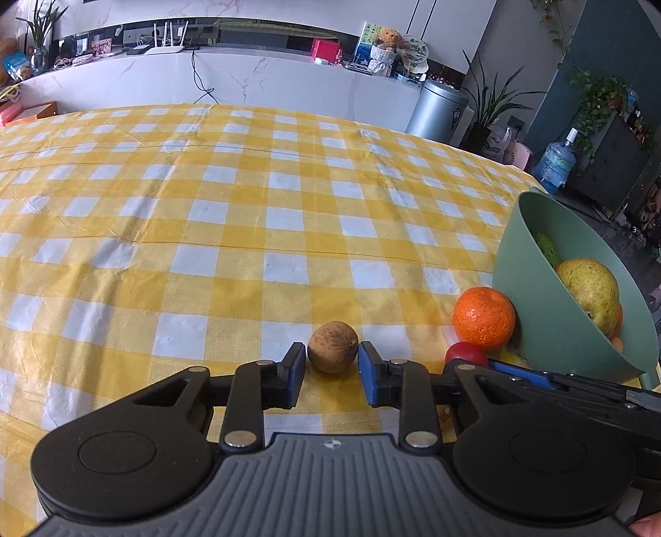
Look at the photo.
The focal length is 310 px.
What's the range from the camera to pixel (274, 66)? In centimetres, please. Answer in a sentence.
Measured from the camera, pixel (274, 66) is 123.4 centimeters away.
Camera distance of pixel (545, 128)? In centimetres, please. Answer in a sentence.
Along the camera's viewing axis, pixel (545, 128) is 185.7 centimeters out.
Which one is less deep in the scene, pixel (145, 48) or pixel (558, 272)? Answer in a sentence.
The nearer to the camera, of pixel (145, 48) and pixel (558, 272), is pixel (558, 272).
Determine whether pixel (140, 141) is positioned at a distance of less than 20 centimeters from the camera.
no
